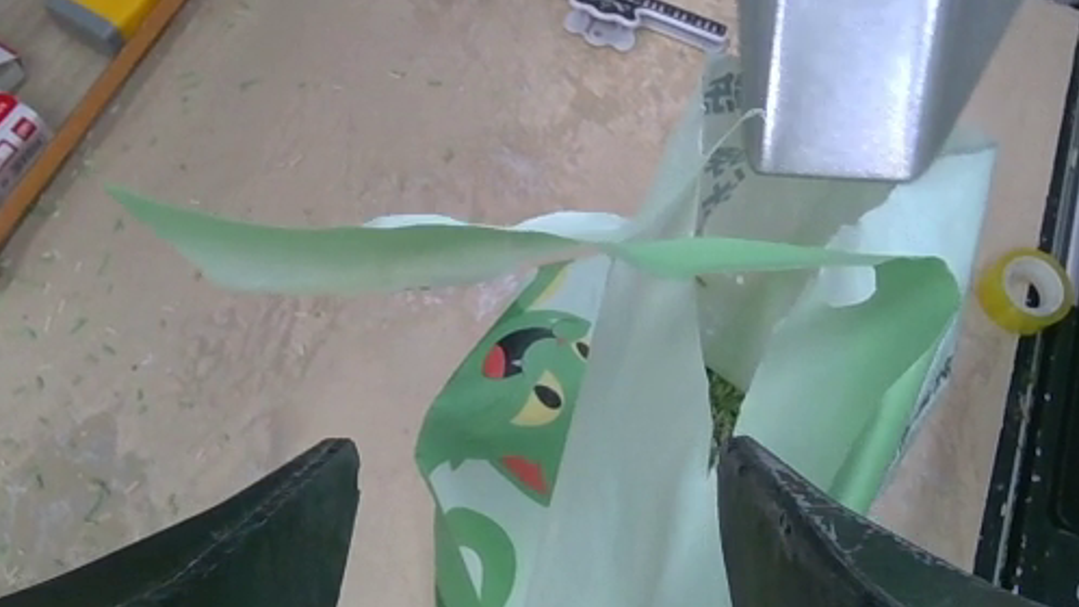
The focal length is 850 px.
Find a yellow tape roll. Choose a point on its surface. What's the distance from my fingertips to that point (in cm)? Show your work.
Where the fingertips would meet: pixel (536, 457), depth ≈ 14.8 cm
Yellow tape roll: pixel (1021, 313), depth ≈ 47.0 cm
Ahead = object depth - fingertip depth = 47.0 - 14.8 = 32.2 cm
Right of the fingertips ≈ 25.4 cm
Down from the fingertips ≈ -2.6 cm
Total distance = sqrt(ahead^2 + right^2 + down^2) = sqrt(32.2^2 + 25.4^2 + (-2.6)^2) = 41.1 cm
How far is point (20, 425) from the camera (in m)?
0.411
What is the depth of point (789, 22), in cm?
22.8
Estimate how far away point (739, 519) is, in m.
0.130
